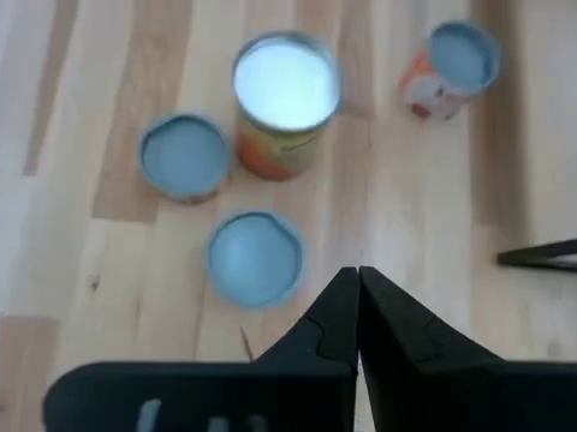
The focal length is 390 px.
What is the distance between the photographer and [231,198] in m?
0.321

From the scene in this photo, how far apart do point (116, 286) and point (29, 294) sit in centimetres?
5.7

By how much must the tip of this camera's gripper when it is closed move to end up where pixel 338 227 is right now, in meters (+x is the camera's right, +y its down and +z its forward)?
(0.022, -0.010, 0.219)

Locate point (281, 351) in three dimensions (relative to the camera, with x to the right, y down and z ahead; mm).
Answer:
(-1, 22, 64)

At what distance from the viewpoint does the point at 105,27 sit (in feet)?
1.124

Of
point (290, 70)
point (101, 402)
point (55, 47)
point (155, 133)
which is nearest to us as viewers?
point (101, 402)

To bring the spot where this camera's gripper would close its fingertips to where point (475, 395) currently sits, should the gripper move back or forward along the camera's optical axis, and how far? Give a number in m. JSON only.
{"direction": "back", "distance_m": 0.068}

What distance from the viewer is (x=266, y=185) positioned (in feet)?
1.074

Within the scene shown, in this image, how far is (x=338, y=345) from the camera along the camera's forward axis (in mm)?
64

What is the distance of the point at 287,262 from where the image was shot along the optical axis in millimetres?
263

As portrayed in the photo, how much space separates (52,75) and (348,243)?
27.2cm

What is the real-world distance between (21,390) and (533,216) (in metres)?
0.392

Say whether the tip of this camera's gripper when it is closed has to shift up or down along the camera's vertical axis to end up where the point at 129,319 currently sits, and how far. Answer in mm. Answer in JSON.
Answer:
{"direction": "down", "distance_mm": 56}

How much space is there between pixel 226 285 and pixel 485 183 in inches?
9.97

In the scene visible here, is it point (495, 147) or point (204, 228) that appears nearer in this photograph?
point (204, 228)

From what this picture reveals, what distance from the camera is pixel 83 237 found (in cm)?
30.3

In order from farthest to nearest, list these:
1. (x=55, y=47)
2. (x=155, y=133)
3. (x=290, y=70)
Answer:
(x=55, y=47) → (x=155, y=133) → (x=290, y=70)

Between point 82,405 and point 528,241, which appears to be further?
point 528,241

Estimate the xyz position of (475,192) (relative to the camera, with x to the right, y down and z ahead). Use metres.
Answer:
(0.172, -0.022, 0.348)

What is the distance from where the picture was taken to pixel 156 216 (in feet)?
1.024

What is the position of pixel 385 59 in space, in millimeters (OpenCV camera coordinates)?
(92, -149, 368)

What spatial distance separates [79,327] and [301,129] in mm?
209

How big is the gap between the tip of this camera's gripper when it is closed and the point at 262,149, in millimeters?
176

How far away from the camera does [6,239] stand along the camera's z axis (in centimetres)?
29.7

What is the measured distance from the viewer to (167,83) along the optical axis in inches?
13.28

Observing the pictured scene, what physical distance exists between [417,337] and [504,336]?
0.313m
